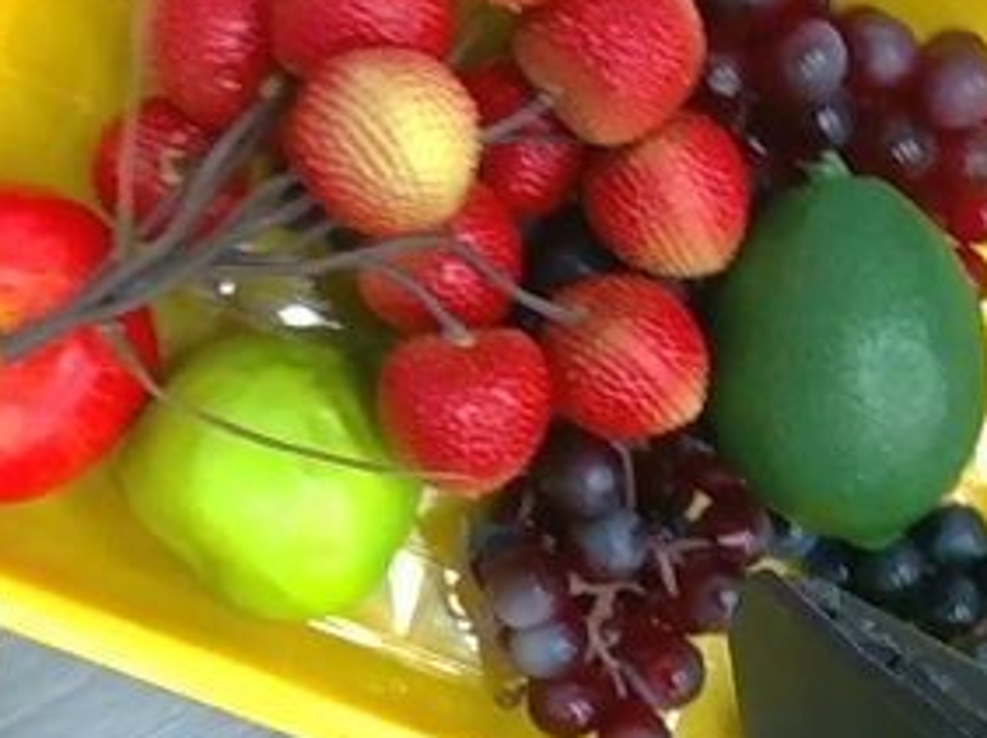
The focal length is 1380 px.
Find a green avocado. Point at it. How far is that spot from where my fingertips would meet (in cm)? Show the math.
Where the fingertips would meet: at (353, 599), depth ~ 14.9 cm
Green avocado: at (845, 351), depth ~ 30.1 cm
Forward = object depth - fingertip depth = 30.1 - 14.9 = 15.2 cm
Right of the fingertips ~ 10.4 cm
Down from the fingertips ~ -3.6 cm
Total distance = sqrt(forward**2 + right**2 + down**2) = sqrt(15.2**2 + 10.4**2 + (-3.6)**2) = 18.8 cm
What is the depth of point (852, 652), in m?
0.114
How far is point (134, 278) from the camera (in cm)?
29.1
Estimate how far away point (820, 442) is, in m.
0.307
